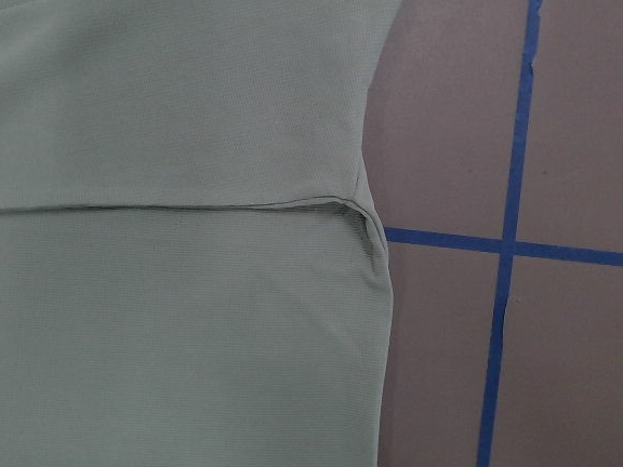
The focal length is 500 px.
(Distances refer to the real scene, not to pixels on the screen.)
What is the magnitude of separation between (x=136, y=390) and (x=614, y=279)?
353 mm

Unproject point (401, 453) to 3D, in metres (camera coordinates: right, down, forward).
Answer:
(0.064, 0.157, 0.362)

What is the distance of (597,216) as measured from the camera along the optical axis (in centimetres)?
37.0

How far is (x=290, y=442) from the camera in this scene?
1.166 feet

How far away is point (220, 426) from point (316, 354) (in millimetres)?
84

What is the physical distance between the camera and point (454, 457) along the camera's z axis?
0.364 metres

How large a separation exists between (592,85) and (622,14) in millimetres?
59

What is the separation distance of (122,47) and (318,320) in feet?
0.775

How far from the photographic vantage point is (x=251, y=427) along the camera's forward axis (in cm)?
35.4

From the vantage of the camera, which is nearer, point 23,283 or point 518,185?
point 23,283

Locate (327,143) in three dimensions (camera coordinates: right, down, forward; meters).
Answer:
(0.011, -0.063, 0.348)

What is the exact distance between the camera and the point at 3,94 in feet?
1.110

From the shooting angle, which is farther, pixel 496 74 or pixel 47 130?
pixel 496 74

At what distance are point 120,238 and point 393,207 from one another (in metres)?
0.193

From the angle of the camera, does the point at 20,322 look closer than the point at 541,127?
Yes

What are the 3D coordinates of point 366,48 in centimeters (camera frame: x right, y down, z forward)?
(3.9, -13.3, 35.6)

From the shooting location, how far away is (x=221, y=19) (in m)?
0.350

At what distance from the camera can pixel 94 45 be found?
0.343 metres

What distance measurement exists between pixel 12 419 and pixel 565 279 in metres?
0.403

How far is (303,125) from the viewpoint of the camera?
0.351 metres

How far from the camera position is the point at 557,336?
36.8 cm
